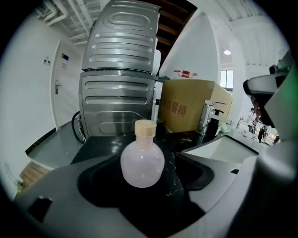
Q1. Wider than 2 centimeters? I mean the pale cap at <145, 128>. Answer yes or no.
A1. yes

